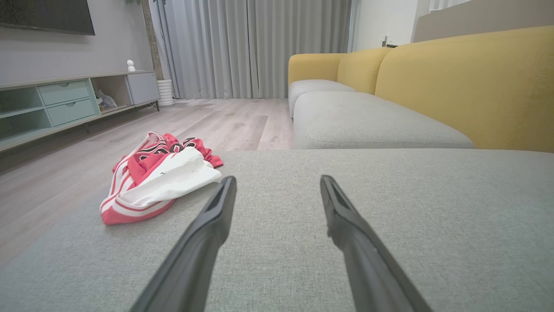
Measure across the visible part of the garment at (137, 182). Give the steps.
Physical size ≈ 17.5 cm
Opposite edges: (101, 204), (202, 144)
Size in the image = √((202 − 101)² + (204 − 144)²) = 117 px
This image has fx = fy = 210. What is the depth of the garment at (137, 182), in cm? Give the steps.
Depth = focal length × physical size / size in the image = 210 × 17.5 / 117 = 31.4 cm
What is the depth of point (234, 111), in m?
2.69
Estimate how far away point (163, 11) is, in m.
3.23
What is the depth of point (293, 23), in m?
3.27
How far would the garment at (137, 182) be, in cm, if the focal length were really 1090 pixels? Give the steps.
Depth = focal length × physical size / size in the image = 1090 × 17.5 / 117 = 163.0 cm
